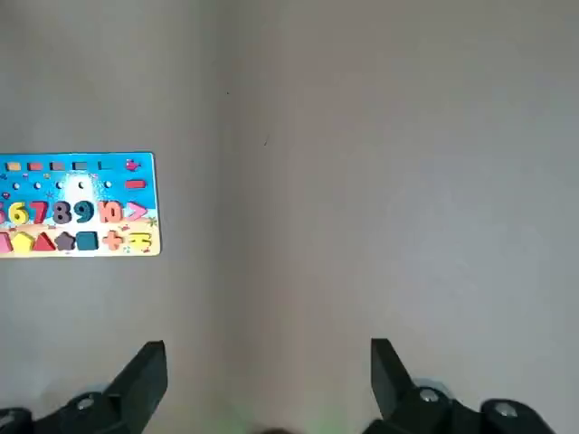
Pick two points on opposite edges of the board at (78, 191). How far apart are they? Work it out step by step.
Real size ≈ 18.1 cm
Edges: (78, 153), (80, 256)
Size in the image = √((80 - 78)² + (256 - 153)²) = 103 px
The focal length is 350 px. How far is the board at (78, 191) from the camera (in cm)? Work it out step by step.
Depth = focal length × real size / size in the image = 350 × 18.1 / 103 = 61.5 cm
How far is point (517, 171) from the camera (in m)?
0.591
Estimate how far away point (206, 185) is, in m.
0.599
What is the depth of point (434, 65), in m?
0.564
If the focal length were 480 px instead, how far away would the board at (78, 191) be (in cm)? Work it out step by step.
Depth = focal length × real size / size in the image = 480 × 18.1 / 103 = 84.3 cm
